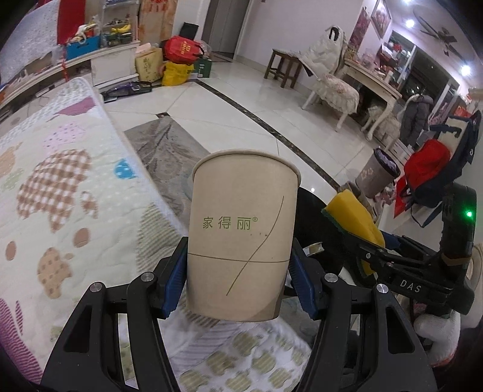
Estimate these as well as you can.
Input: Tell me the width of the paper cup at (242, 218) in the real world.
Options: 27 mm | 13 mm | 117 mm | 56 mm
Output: 56 mm
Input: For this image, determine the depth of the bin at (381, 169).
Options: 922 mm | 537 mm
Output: 922 mm
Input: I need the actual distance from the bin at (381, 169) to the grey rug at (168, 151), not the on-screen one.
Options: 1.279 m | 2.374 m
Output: 1.279 m
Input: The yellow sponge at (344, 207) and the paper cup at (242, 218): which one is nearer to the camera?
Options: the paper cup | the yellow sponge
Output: the paper cup
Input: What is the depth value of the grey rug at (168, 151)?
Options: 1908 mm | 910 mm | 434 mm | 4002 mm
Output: 910 mm
